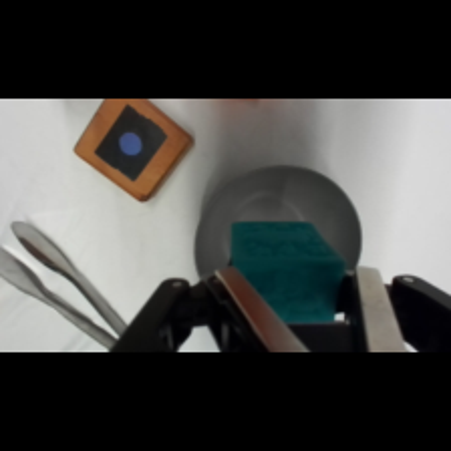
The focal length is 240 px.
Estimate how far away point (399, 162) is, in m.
0.295
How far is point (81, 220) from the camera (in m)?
0.304
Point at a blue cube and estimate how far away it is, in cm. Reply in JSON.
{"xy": [284, 270], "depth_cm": 11.9}
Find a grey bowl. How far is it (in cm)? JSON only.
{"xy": [252, 206], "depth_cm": 29.9}
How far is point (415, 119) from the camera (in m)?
0.284
